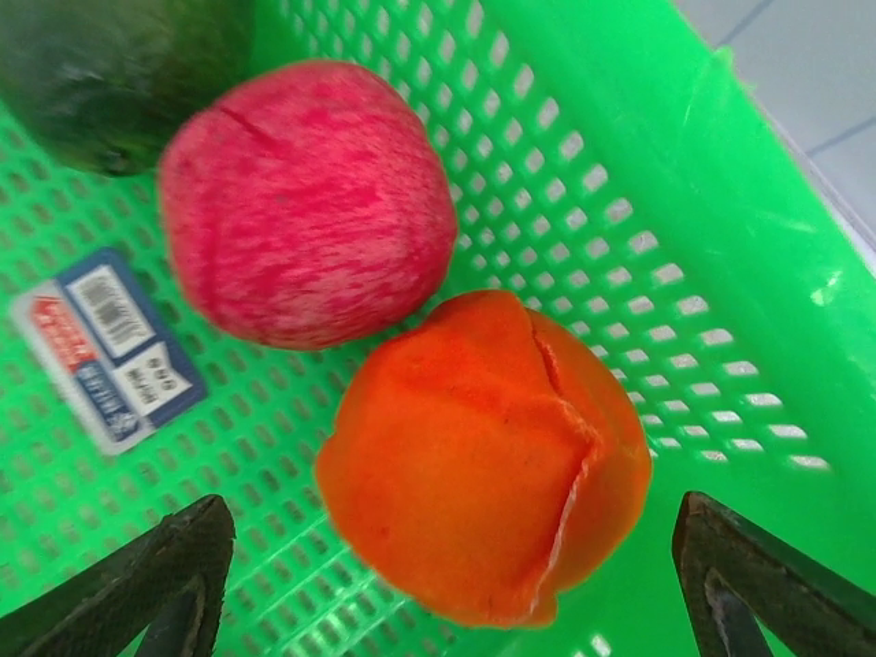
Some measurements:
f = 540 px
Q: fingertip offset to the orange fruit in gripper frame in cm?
The fingertips need to go 0.6 centimeters to the right, 0.7 centimeters up and 1.1 centimeters forward.
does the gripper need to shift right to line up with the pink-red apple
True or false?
false
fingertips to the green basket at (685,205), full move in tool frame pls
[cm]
In the end effector's own frame, reaching the green basket at (685,205) takes a move of 3.6 centimeters to the right, 5.3 centimeters up and 1.5 centimeters forward.
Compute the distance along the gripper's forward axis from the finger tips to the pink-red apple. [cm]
Close to 3.1 centimeters.
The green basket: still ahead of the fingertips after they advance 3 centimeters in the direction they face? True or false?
false
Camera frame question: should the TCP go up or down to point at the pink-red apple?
Shift up.
